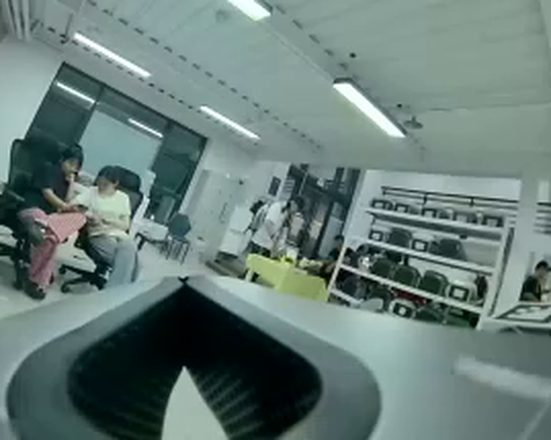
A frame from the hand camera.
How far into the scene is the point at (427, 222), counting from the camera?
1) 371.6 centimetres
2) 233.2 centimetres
1)
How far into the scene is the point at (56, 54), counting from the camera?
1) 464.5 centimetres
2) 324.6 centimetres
2)
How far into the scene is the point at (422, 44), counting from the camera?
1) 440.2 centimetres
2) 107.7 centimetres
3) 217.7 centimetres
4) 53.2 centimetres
3)
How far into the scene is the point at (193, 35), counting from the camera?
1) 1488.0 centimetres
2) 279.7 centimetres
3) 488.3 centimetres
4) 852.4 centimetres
2)
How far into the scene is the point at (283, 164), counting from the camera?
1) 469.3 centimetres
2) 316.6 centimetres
1)
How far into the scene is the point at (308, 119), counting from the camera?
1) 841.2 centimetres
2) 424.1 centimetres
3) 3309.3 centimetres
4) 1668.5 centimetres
2)
